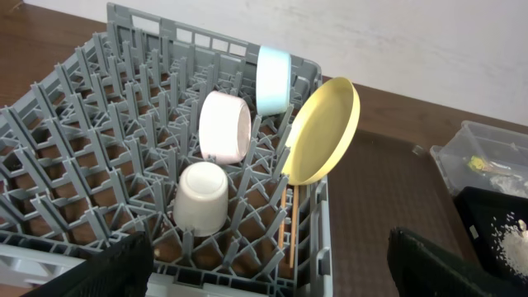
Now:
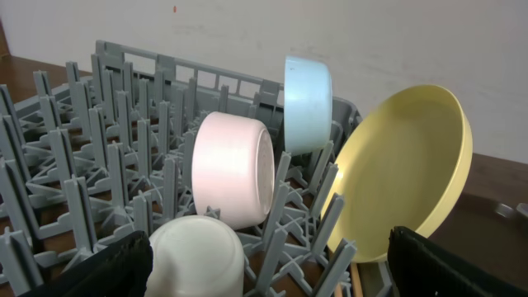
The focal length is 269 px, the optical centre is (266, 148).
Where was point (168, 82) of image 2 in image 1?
[171, 42]
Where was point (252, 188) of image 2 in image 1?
[234, 144]
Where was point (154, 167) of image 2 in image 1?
[170, 119]
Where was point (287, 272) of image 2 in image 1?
[256, 188]
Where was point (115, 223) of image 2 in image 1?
[151, 158]
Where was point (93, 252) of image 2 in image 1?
[144, 176]
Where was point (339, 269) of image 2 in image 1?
[280, 188]
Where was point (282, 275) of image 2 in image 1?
[253, 190]
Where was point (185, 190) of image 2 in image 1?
[192, 136]
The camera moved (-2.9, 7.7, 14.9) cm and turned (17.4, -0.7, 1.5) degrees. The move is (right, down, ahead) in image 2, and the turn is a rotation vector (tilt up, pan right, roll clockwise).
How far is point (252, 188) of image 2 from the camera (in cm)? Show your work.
Same point in image 1: (234, 144)
Lens distortion: small
Without the rotation = (234, 144) rotated by (-17.4, 0.7, -1.5) degrees = (237, 229)
Parallax in y = 229 - 188 = 41 px
Pixels from centre = 229 - 148 = 81 px
Depth = (focal length × move down - pixels from centre × move ahead) / parallax = (269 × 7.7 - 81 × 14.9) / 41 = (2071.3 - 1206.9) / 41 = 864.4 / 41 = 21.1 cm
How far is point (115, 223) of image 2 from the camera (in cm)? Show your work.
Same point in image 1: (151, 158)
Lens distortion: small
Without the rotation = (151, 158) rotated by (-17.4, 0.7, -1.5) degrees = (149, 246)
Parallax in x = 149 - 115 = 34 px
Pixels from centre = 149 - 266 = -117 px
Depth = (focal length × move right - pixels from centre × move ahead) / parallax = (269 × (-2.9) - (-117) × 14.9) / 34 = (-780.1 - (-1743.3)) / 34 = 963.2 / 34 = 28.3 cm
